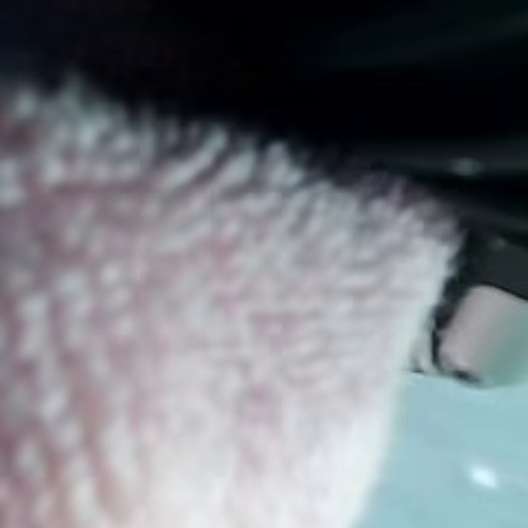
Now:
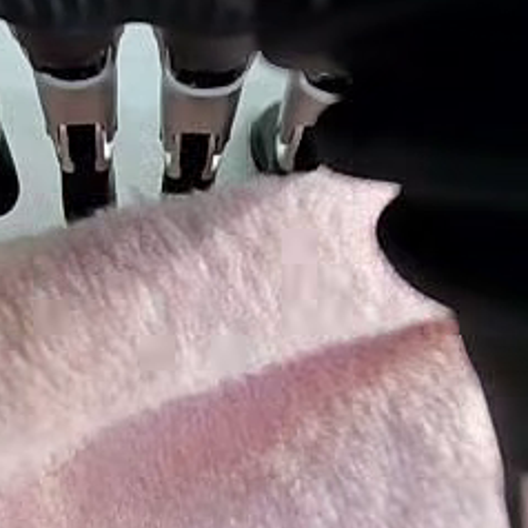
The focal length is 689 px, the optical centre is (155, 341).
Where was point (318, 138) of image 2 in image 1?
on the gripper
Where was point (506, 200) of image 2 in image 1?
on the gripper
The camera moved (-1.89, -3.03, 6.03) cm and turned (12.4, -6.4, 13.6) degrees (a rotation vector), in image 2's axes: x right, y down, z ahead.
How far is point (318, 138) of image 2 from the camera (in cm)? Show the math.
Same point in image 1: it moves with the camera, so can't triangulate
Estimated depth ≈ 7.3 cm
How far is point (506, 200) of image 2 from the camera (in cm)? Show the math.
Same point in image 1: it moves with the camera, so can't triangulate
Estimated depth ≈ 5.3 cm
